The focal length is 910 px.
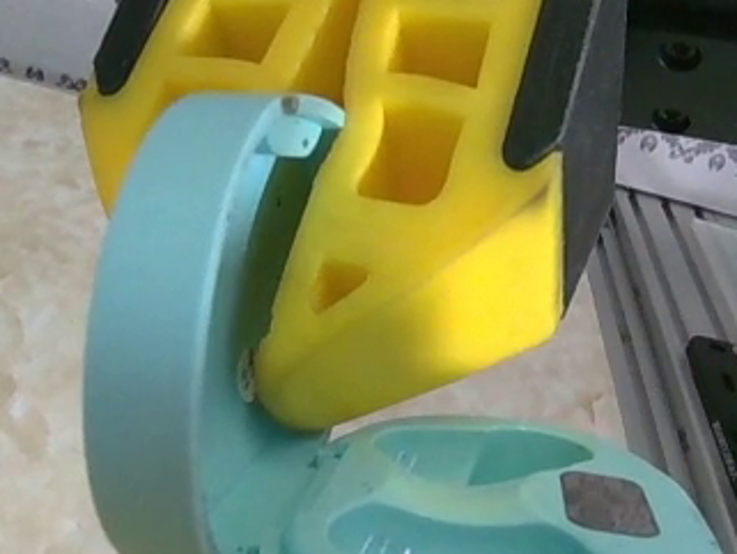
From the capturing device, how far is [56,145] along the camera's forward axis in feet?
1.856

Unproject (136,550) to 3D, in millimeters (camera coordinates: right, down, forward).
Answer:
(-18, 21, 71)

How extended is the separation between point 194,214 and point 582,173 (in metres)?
0.046

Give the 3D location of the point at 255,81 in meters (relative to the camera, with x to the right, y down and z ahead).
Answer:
(-0.012, -0.021, 0.099)

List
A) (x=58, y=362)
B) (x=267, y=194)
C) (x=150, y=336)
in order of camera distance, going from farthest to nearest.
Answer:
(x=58, y=362), (x=267, y=194), (x=150, y=336)

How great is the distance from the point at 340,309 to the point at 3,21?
2.281 ft

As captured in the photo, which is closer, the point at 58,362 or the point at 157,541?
the point at 157,541

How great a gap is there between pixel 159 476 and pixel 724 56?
106 millimetres

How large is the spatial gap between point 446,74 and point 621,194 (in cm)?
64.5

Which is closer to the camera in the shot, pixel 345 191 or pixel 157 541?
pixel 157 541

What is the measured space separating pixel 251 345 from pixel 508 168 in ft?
0.100

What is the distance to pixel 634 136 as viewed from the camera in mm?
699

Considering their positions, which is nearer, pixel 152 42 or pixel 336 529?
pixel 336 529

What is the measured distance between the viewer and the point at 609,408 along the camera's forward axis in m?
0.470

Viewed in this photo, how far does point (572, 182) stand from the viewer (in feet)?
0.310

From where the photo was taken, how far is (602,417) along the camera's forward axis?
1.511 ft

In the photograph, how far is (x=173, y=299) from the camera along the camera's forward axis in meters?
0.064

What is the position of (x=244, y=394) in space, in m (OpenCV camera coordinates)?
(-0.012, 0.011, 0.089)

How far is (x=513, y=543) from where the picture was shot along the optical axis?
0.246ft

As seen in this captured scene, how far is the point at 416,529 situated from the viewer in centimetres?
7.5

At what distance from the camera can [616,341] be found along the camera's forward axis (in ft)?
1.759

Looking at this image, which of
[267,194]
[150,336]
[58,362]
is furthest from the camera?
[58,362]

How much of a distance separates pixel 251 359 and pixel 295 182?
1.8cm
